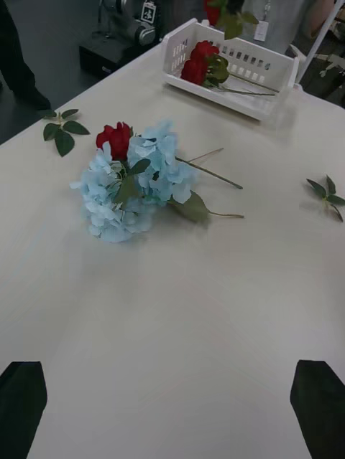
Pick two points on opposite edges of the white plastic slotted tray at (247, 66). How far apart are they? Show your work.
Physical size ≈ 36.2 cm
Edge pixels: (163, 45), (287, 93)
Size in pixels = √((287 - 163)² + (93 - 45)²) = 133 px
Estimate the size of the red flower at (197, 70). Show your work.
Physical size ≈ 6.6 cm
Edge pixels: (184, 66), (205, 74)
Size in pixels = √((205 - 184)² + (74 - 66)²) = 22 px
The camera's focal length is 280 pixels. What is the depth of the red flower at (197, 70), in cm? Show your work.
Depth = focal length · physical size / size in pixels = 280 · 6.6 / 22 = 84.0 cm
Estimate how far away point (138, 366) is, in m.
0.357
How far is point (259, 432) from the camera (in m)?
0.339
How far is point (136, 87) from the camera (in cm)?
79.1
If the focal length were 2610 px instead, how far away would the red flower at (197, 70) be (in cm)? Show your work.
Depth = focal length · physical size / size in pixels = 2610 · 6.6 / 22 = 783.0 cm
